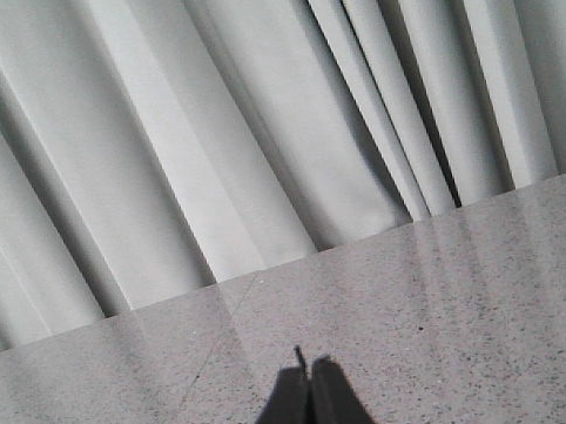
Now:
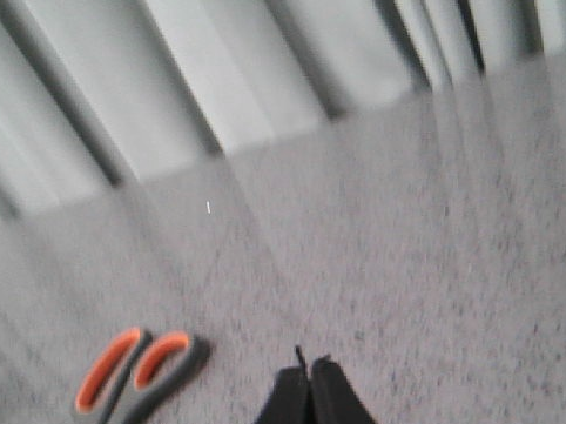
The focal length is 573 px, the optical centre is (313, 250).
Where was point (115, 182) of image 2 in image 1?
[110, 315]
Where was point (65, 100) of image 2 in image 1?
[68, 235]
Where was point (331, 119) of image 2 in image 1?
[319, 251]
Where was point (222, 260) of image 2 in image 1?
[201, 381]
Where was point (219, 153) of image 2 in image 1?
[211, 285]
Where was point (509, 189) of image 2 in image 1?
[479, 307]
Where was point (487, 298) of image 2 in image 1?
[456, 409]
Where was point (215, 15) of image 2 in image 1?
[211, 159]
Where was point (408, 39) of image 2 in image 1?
[388, 179]
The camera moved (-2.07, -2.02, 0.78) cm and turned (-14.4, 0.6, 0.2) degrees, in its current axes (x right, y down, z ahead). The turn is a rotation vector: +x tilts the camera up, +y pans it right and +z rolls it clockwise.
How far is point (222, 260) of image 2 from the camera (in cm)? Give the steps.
Same point in image 1: (201, 381)
Lens distortion: small
With the camera's turn undone = (201, 381) rotated by (14.4, -0.6, -0.2) degrees = (198, 235)
Disparity in y = 235 - 260 = -25 px
Pixels from centre = 235 - 250 = -15 px
Depth = (focal length · move down - pixels from centre · move ahead) / disparity = (573 · (-2.02) - (-15) · 0.78) / (-25) = (-1157.46 - (-11.7)) / (-25) = -1145.76 / (-25) = 45.8 cm
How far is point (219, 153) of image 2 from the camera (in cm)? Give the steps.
Same point in image 1: (211, 285)
Lens distortion: small
With the camera's turn undone = (211, 285) rotated by (14.4, -0.6, -0.2) degrees = (203, 140)
Disparity in x = 203 - 219 = -16 px
Pixels from centre = 203 - 313 = -110 px
Depth = (focal length · move right - pixels from centre · move ahead) / disparity = (573 · (-2.07) - (-110) · 0.78) / (-16) = (-1186.11 - (-85.8)) / (-16) = -1100.31 / (-16) = 68.8 cm
